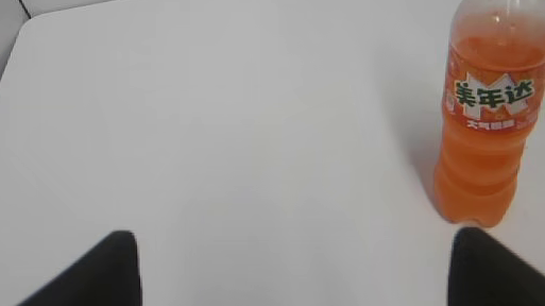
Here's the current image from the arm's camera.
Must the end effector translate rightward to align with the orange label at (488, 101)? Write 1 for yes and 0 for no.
1
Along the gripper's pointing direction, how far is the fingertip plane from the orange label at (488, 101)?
19.2 centimetres more.
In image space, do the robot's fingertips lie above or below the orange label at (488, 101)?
The robot's fingertips appear below the orange label at (488, 101) in the image.
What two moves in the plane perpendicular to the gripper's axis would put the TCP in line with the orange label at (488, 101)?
It's 11.7 centimetres to the right and 2.8 centimetres down.
